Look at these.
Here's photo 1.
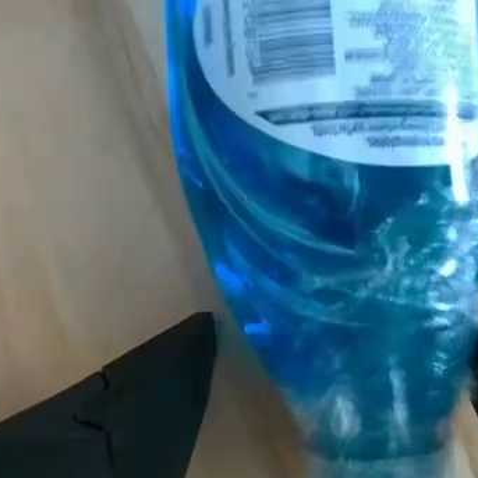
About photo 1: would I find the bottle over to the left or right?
Right.
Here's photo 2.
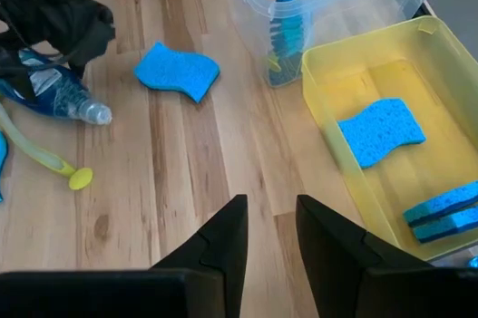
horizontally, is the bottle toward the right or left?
Left.
